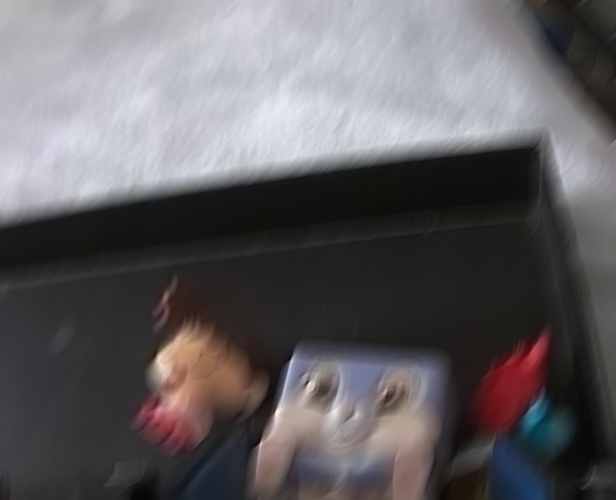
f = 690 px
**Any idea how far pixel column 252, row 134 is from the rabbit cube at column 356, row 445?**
0.192 m

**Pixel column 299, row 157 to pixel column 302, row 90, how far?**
0.046 m

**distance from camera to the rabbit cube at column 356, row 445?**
0.130 m

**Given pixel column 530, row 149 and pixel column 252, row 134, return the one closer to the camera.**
Pixel column 530, row 149

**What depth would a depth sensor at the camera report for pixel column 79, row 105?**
0.359 m

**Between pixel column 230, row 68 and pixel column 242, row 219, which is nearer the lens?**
Pixel column 242, row 219

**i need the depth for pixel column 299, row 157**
0.278 m

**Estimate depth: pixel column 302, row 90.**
0.308 m

